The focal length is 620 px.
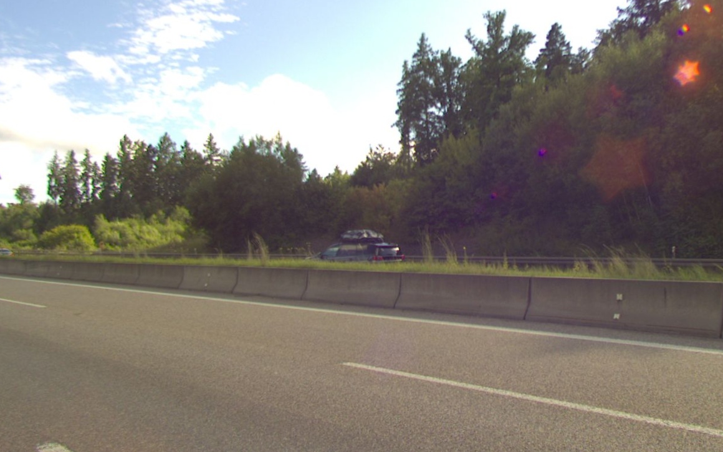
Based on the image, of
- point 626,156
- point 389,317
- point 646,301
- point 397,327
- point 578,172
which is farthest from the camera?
point 578,172

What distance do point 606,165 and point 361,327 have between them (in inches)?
1006

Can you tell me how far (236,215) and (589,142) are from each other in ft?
123

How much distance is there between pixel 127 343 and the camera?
10093 millimetres

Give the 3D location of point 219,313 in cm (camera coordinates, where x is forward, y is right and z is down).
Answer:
(1437, -314, 191)

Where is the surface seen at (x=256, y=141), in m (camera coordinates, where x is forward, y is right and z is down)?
(62.60, -10.10, -8.04)

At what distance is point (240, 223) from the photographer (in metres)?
63.3

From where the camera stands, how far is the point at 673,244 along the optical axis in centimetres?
2946

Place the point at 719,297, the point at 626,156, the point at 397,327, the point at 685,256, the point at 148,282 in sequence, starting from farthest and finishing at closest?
the point at 626,156
the point at 685,256
the point at 148,282
the point at 397,327
the point at 719,297

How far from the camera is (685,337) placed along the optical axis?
8.89m

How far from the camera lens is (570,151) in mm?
34260

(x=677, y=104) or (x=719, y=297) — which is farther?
(x=677, y=104)

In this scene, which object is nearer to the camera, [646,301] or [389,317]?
[646,301]

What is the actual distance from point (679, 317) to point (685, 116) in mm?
24890

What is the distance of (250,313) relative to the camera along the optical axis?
551 inches

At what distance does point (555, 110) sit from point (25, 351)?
31834 mm

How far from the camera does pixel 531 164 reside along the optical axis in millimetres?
35921

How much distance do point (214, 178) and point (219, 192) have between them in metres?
1.55

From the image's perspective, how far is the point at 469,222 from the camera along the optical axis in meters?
43.4

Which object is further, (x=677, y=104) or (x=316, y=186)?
(x=316, y=186)

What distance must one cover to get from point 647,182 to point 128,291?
2553 centimetres

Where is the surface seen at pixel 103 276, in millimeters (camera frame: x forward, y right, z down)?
(27227, -10621, 2050)

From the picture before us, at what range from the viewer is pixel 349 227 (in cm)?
5564
